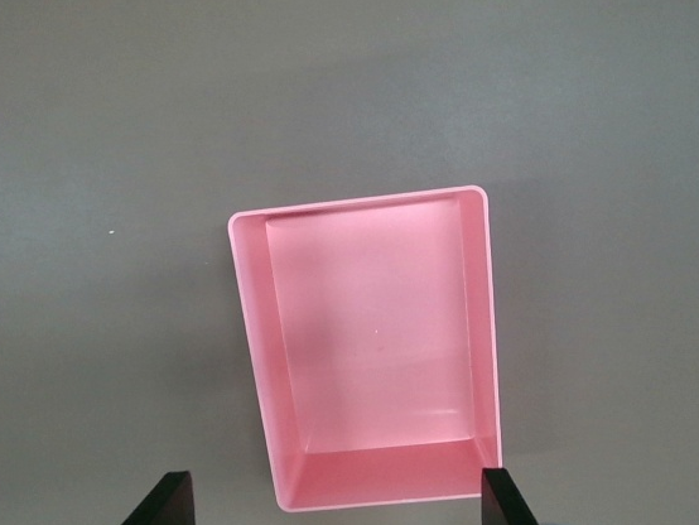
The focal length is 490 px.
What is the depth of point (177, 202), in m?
0.547
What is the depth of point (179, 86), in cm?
51.8
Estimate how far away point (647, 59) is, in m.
0.497
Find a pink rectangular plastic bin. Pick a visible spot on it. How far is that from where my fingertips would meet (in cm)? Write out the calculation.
Where the fingertips would meet: pixel (338, 477), depth ≈ 16.4 cm
Pink rectangular plastic bin: pixel (375, 342), depth ≈ 58.0 cm
Ahead = object depth - fingertip depth = 58.0 - 16.4 = 41.6 cm
Right of the fingertips ≈ 1.7 cm
Down from the fingertips ≈ -0.9 cm
Total distance = sqrt(ahead^2 + right^2 + down^2) = sqrt(41.6^2 + 1.7^2 + (-0.9)^2) = 41.6 cm
